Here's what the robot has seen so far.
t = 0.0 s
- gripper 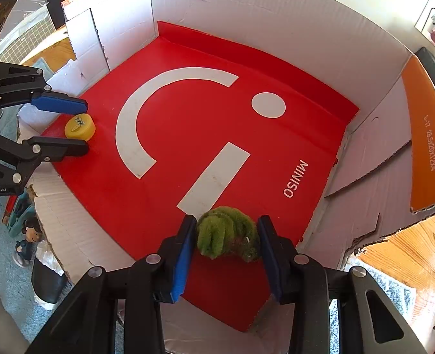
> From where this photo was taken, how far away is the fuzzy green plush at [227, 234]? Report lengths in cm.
The depth is 9.5 cm.
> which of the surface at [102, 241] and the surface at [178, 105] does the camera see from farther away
I'd go with the surface at [178, 105].
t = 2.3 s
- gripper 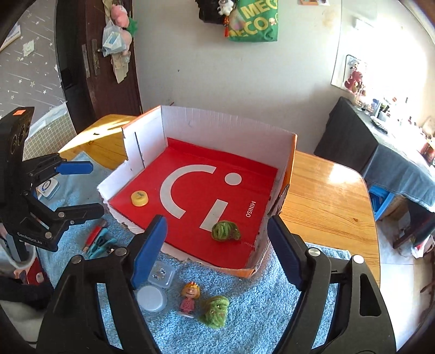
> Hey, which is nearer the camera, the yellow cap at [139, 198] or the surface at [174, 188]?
The yellow cap at [139, 198] is the nearer one.
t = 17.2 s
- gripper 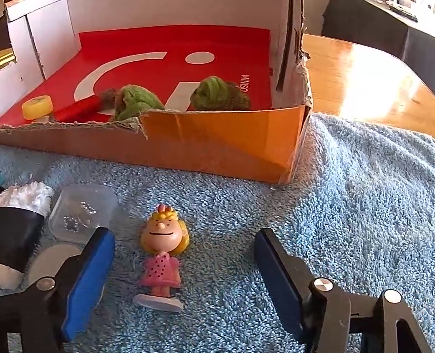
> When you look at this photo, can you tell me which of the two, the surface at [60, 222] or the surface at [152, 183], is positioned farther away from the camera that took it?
That's the surface at [152, 183].
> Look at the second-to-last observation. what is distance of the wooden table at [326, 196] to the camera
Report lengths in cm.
29.6 cm.
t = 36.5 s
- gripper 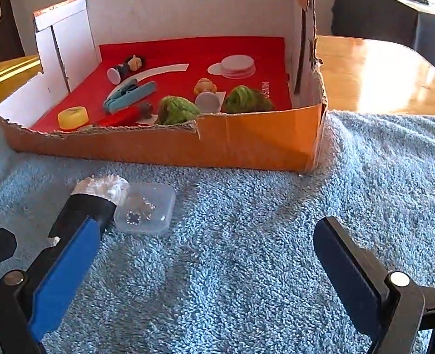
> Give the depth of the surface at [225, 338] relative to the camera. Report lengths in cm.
That's 11.7 cm.
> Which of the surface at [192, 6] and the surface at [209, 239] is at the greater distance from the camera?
The surface at [192, 6], by depth.
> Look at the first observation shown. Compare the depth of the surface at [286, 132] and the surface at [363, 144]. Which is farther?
the surface at [286, 132]
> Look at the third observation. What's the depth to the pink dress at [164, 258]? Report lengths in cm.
Around 10.7 cm.
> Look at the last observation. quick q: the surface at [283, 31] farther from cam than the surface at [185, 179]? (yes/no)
Yes.
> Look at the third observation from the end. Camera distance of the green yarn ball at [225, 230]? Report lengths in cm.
20.7 cm, roughly.
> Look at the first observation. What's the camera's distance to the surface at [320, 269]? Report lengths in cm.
The depth is 6.3 cm.
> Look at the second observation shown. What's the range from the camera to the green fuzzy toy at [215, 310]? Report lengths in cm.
Close to 13.9 cm.
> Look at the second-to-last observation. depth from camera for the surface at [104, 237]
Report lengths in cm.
Its depth is about 10.0 cm.
